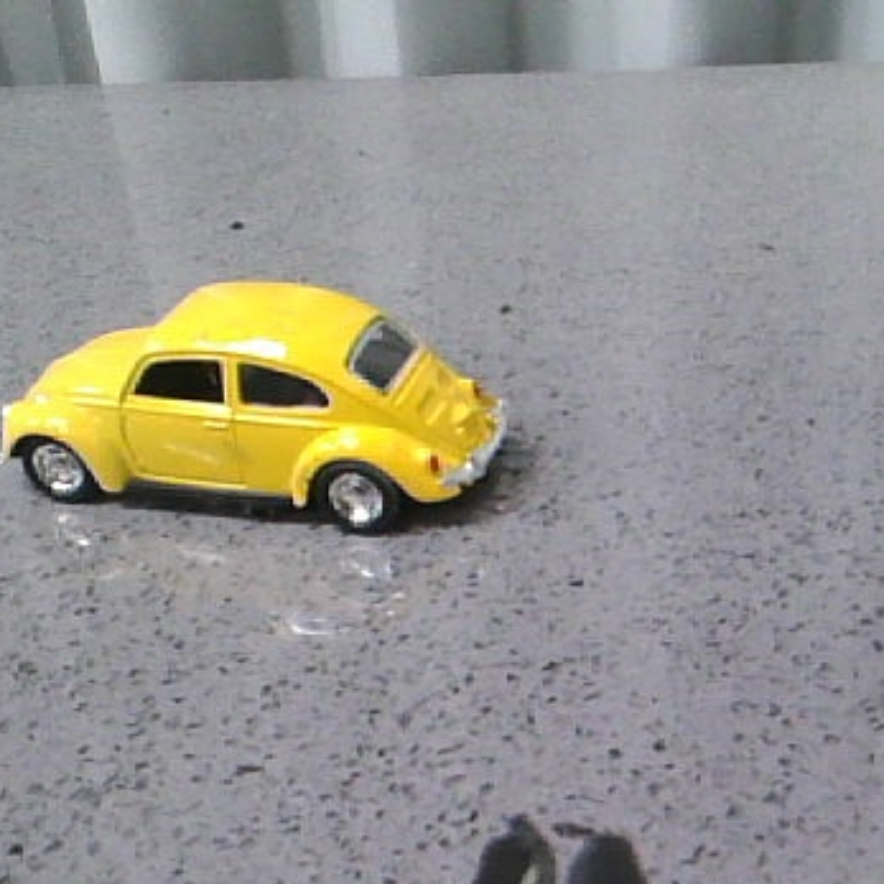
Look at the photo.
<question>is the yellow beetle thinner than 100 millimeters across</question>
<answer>yep</answer>
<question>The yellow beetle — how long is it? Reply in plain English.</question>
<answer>around 103 millimeters</answer>
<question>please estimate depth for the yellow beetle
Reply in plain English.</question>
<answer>Its depth is about 256 millimeters.</answer>
